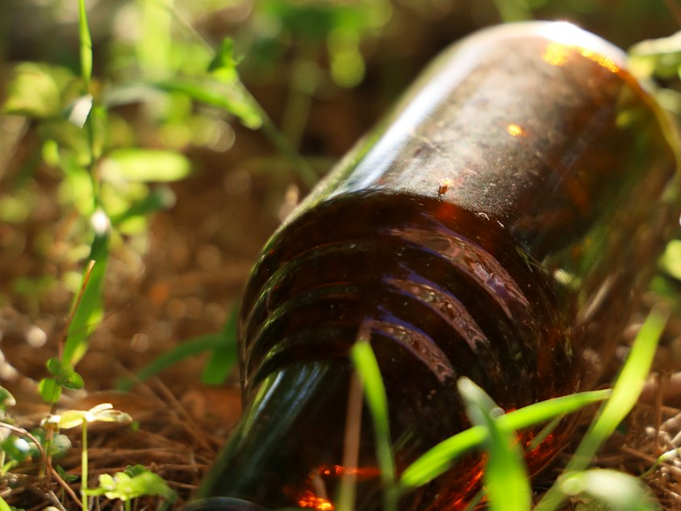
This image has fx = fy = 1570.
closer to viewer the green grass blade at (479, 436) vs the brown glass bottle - The green grass blade
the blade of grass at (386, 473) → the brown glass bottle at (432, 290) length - 0.050 m
